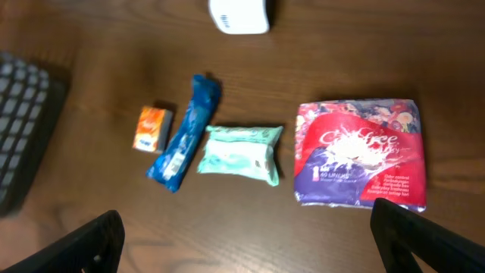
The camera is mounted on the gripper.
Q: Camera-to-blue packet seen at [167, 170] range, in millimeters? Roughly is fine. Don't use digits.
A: three hundred eighty-nine millimetres
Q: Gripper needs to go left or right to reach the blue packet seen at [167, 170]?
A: left
